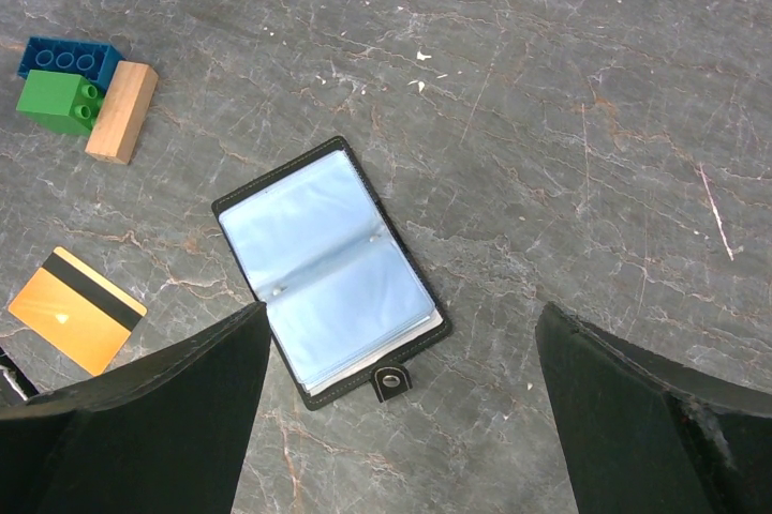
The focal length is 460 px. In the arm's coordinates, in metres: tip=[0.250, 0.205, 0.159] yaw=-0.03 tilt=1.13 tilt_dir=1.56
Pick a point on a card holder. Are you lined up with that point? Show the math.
Card holder: pixel (328, 268)
Going straight down, the gripper lands at: (414, 341)
Offset right in the image ≈ -0.055 m
Offset up in the image ≈ 0.047 m
Image right, in the arm's axes = (cos(yaw), sin(yaw)) = (cos(-0.03), sin(-0.03)) = (1.000, -0.030)
Image up, in the arm's axes = (-sin(yaw), cos(yaw)) = (0.030, 1.000)
Move = offset right × image right + offset up × image up = -0.055 × (1.000, -0.030) + 0.047 × (0.030, 1.000) = (-0.054, 0.049) m
Goal = tip + move = (0.250, 0.205) + (-0.054, 0.049) = (0.196, 0.254) m
Distance to move = √((-0.054)² + 0.049²) = 0.073 m
Lined up (within 0.02 m)? 0.073 ≥ 0.02, so no
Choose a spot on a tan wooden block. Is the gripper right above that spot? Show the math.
Tan wooden block: pixel (120, 118)
Going straight down, the gripper lands at: (414, 341)
Offset right in the image ≈ -0.210 m
Offset up in the image ≈ 0.158 m
Image right, in the arm's axes = (cos(yaw), sin(yaw)) = (cos(-0.03), sin(-0.03)) = (1.000, -0.030)
Image up, in the arm's axes = (-sin(yaw), cos(yaw)) = (0.030, 1.000)
Move = offset right × image right + offset up × image up = -0.210 × (1.000, -0.030) + 0.158 × (0.030, 1.000) = (-0.205, 0.164) m
Goal = tip + move = (0.250, 0.205) + (-0.205, 0.164) = (0.045, 0.369) m
Distance to move = √((-0.205)² + 0.164²) = 0.263 m
Lined up (within 0.02 m)? 0.263 ≥ 0.02, so no
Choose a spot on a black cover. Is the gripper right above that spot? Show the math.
Black cover: pixel (335, 144)
Going straight down, the gripper lands at: (414, 341)
Offset right in the image ≈ -0.055 m
Offset up in the image ≈ 0.137 m
Image right, in the arm's axes = (cos(yaw), sin(yaw)) = (cos(-0.03), sin(-0.03)) = (1.000, -0.030)
Image up, in the arm's axes = (-sin(yaw), cos(yaw)) = (0.030, 1.000)
Move = offset right × image right + offset up × image up = -0.055 × (1.000, -0.030) + 0.137 × (0.030, 1.000) = (-0.051, 0.139) m
Goal = tip + move = (0.250, 0.205) + (-0.051, 0.139) = (0.199, 0.344) m
Distance to move = √((-0.051)² + 0.139²) = 0.148 m
Lined up (within 0.02 m)? 0.148 ≥ 0.02, so no
